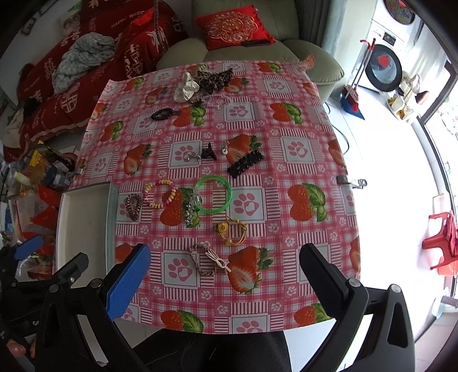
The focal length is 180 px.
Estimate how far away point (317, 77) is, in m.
0.64
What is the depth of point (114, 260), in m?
0.31
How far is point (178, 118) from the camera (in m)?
0.42
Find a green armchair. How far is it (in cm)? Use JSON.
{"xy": [283, 52], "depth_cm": 66.9}
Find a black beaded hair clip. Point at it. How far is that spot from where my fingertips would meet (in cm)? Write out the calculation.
Where the fingertips would meet: pixel (226, 243), depth: about 12.9 cm
Black beaded hair clip: pixel (255, 156), depth: about 36.3 cm
Forward = object depth - fingertip depth = 36.3 - 12.9 = 23.4 cm
Right of the fingertips: about 6.4 cm
Down from the fingertips: about -11.7 cm
Straight-line distance = sqrt(forward^2 + right^2 + down^2) = sqrt(23.4^2 + 6.4^2 + (-11.7)^2) = 26.9 cm
